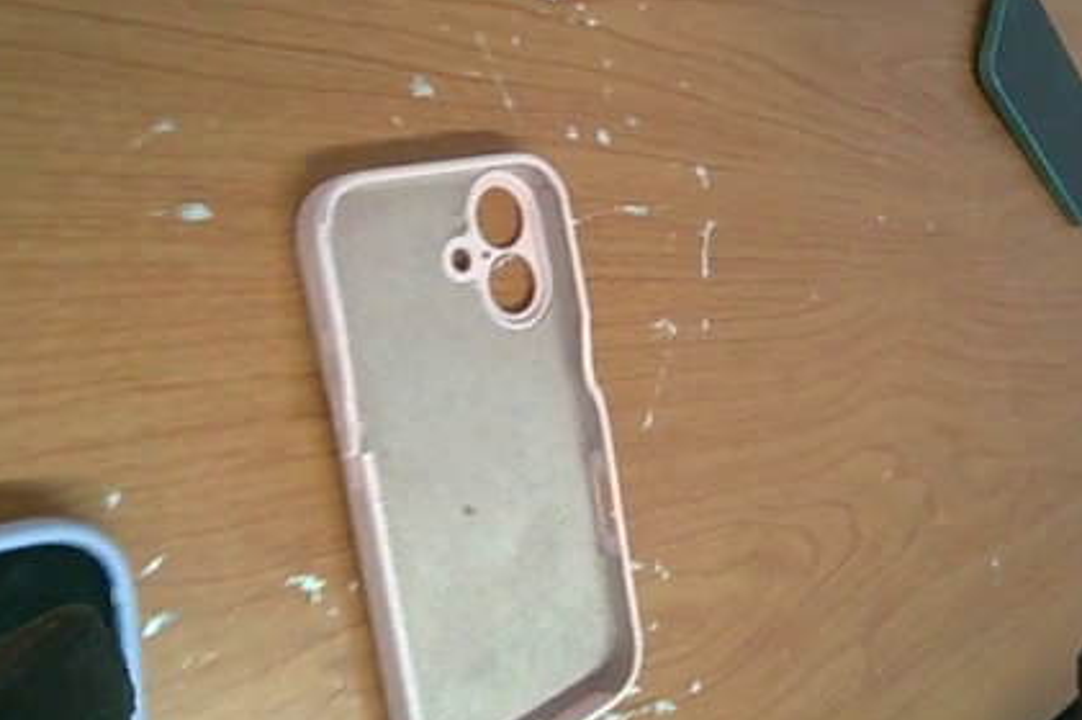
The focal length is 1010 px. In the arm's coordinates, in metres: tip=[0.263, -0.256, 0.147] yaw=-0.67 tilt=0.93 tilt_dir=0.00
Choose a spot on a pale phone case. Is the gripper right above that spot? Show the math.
Pale phone case: pixel (471, 420)
Going straight down, the gripper lands at: (106, 540)
Error right in the picture: about 0.091 m
Error up in the picture: about 0.019 m
Picture right, in the arm's axes = (cos(yaw), sin(yaw)) = (cos(-0.67), sin(-0.67)) = (0.784, -0.621)
Picture up, in the arm's axes = (-sin(yaw), cos(yaw)) = (0.621, 0.784)
Move = error right * picture right + error up * picture up = 0.091 * (0.784, -0.621) + 0.019 * (0.621, 0.784) = (0.083, -0.042) m
Goal = tip + move = (0.263, -0.256) + (0.083, -0.042) = (0.346, -0.298) m
Length of the move = sqrt(0.083^2 + (-0.042)^2) = 0.093 m
Lined up (within 0.02 m)? 0.093 >= 0.02, so no
